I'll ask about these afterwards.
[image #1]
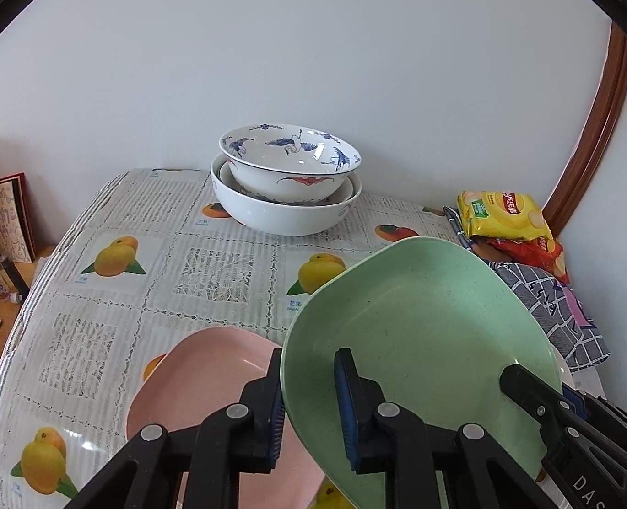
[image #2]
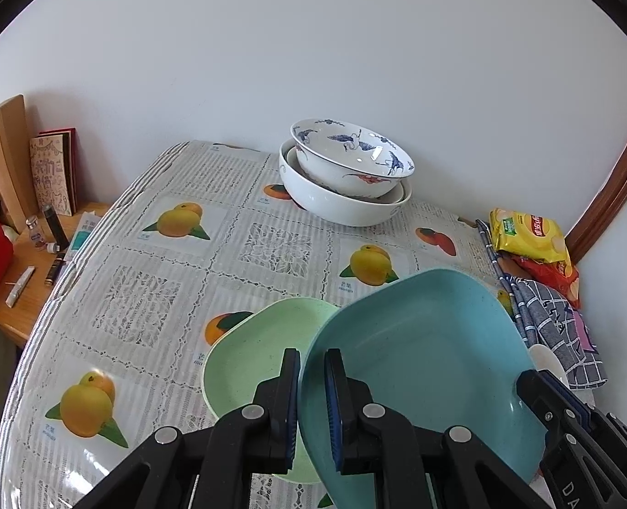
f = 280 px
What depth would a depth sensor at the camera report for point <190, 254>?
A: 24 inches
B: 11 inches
B
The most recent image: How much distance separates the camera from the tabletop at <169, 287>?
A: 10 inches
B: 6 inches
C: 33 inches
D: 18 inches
A
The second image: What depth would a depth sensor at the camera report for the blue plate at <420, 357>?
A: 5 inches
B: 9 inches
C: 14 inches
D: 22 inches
A
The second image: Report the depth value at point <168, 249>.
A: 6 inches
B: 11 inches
B
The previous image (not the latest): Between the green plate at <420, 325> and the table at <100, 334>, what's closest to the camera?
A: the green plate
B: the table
A
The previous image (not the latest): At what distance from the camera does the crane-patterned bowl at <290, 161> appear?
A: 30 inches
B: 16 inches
B
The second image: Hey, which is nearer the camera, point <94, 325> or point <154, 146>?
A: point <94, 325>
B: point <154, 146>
A
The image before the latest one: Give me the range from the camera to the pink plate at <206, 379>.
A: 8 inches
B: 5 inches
A
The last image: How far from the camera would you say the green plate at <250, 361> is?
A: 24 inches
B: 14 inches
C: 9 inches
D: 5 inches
C
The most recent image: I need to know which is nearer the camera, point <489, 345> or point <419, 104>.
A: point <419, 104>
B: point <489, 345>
B
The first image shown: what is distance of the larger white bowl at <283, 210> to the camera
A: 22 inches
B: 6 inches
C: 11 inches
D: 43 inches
C
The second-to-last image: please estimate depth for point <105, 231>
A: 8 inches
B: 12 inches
B
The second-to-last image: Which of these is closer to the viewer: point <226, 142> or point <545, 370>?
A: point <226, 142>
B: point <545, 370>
B
